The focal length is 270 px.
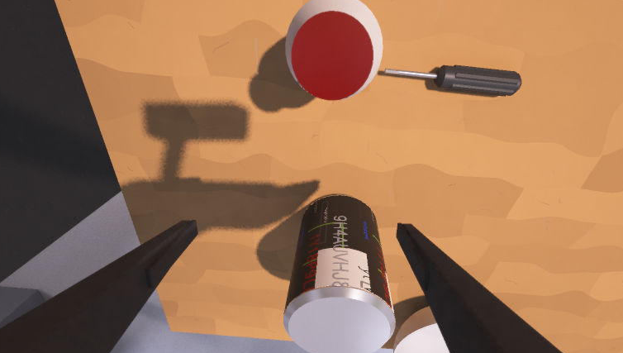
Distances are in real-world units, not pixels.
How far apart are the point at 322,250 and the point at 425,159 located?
4.68 inches

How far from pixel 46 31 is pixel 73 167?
0.25 meters

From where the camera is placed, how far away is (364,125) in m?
0.22

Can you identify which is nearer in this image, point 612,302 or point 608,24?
point 608,24

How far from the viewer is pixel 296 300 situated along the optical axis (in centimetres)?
17.1

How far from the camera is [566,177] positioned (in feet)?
0.75

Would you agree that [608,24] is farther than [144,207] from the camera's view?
No

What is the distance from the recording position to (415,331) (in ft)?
0.91

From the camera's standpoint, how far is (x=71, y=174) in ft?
1.88

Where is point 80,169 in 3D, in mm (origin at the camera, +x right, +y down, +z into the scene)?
(-476, -14, 593)

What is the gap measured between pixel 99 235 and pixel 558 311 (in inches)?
57.08

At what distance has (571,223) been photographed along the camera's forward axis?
0.817 ft

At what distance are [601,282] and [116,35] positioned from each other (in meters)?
0.51

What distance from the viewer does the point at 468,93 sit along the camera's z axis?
20.3cm

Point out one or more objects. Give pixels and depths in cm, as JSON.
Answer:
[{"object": "bottle", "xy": [334, 46], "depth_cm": 9.8}, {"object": "screwdriver", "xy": [470, 79], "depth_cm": 18.3}, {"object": "can", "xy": [339, 282], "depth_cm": 16.6}]

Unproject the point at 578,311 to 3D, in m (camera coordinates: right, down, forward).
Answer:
(0.312, 0.157, 0.304)

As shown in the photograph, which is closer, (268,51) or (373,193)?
(268,51)

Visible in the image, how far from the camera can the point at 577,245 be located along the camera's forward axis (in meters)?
0.26
